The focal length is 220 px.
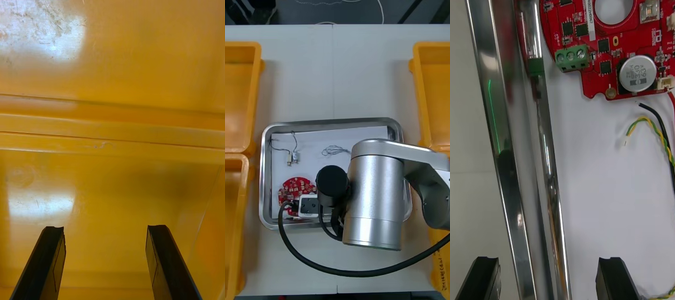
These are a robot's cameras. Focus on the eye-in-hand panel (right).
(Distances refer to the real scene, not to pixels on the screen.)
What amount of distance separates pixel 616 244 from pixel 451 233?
120mm

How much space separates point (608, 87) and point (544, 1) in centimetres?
5.5

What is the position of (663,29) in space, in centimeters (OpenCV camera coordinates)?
(4.8, -5.7, 10.8)

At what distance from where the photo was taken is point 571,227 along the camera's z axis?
152 millimetres

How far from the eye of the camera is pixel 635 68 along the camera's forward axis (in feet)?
0.330

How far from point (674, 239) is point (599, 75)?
0.121 meters

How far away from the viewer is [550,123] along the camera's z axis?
0.130 m

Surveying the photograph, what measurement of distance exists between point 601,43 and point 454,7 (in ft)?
0.265

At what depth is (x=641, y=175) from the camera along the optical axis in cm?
14.0

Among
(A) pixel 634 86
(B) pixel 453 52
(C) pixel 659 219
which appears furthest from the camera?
(C) pixel 659 219

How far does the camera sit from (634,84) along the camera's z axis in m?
0.102

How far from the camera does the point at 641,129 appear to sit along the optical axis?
0.132 meters

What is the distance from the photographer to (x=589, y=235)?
6.04 inches

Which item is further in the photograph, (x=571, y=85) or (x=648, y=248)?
(x=648, y=248)

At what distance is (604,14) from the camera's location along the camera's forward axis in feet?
0.377

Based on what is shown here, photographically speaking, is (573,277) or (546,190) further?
(573,277)

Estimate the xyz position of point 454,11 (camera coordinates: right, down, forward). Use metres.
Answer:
(-0.059, -0.075, 0.117)

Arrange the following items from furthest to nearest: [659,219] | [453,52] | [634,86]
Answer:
[659,219] → [453,52] → [634,86]

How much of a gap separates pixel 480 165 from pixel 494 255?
7.2 centimetres

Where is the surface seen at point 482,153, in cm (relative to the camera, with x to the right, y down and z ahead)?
(-5.1, 0.2, 13.8)

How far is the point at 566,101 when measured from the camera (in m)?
0.128

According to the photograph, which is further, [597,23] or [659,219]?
[659,219]

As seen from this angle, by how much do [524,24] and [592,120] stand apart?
2.45 inches
